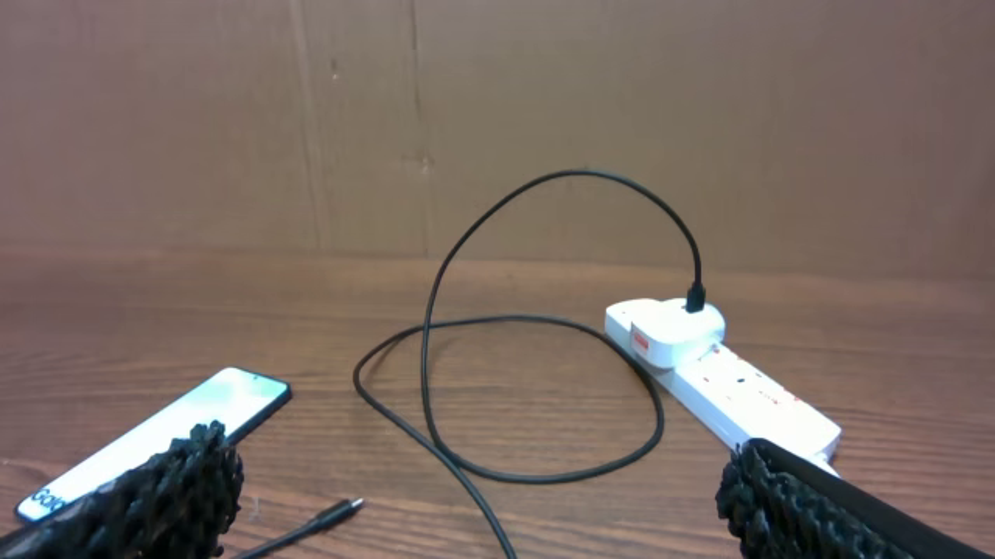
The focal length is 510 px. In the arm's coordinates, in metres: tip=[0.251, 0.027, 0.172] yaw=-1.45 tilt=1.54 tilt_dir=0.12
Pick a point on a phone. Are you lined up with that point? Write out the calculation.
Phone: pixel (237, 398)
Spot straight below the gripper: below the image
Gap right in the image ≈ -0.204 m
Gap up in the image ≈ 0.238 m
Image right, in the arm's axes = (cos(yaw), sin(yaw)) = (cos(-1.45), sin(-1.45)) = (0.121, -0.993)
Image up, in the arm's axes = (-sin(yaw), cos(yaw)) = (0.993, 0.121)
Move = gap right × image right + gap up × image up = -0.204 × (0.121, -0.993) + 0.238 × (0.993, 0.121) = (0.212, 0.231) m
Target = tip + move = (0.251, 0.027) + (0.212, 0.231) = (0.463, 0.258) m
Length of the move = √(0.212² + 0.231²) = 0.314 m
Lined up (within 0.02 m)? 0.314 ≥ 0.02, so no
